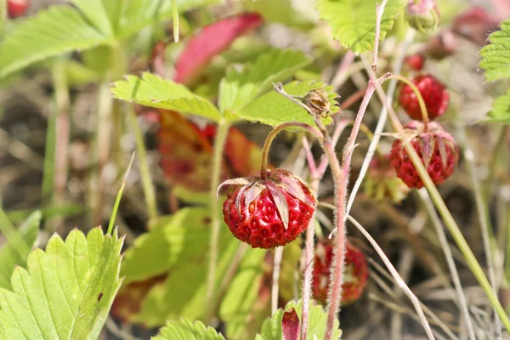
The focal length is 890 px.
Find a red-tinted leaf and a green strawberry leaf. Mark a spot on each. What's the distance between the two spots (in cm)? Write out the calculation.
Red-tinted leaf: at (199, 152), depth ≈ 18.2 cm
Green strawberry leaf: at (181, 265), depth ≈ 16.6 cm
Offset across the image ≈ 2.2 cm
Depth offset = 18.2 - 16.6 = 1.6 cm
Straight-line distance = sqrt(offset across the image^2 + depth offset^2) = sqrt(2.2^2 + 1.6^2) = 2.7 cm
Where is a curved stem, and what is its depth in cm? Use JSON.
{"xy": [215, 213], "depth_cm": 15.3}
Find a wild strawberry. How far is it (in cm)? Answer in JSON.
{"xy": [269, 208], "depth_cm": 12.6}
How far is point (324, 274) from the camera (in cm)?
14.6
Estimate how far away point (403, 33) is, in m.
0.168
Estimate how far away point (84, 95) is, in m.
0.225
